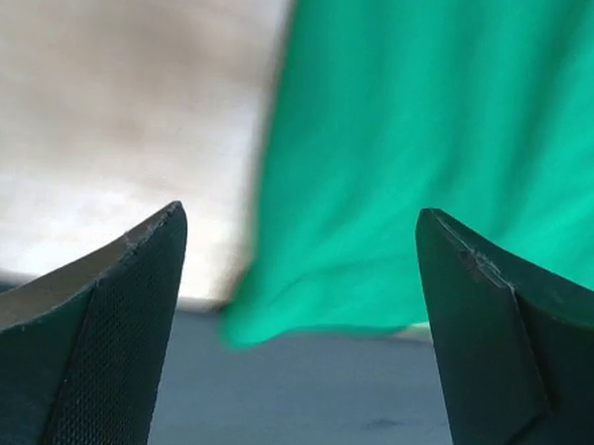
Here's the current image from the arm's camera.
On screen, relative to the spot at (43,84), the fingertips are lower.
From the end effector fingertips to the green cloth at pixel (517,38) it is 10.8 cm.
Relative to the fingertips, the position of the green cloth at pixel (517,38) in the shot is higher.
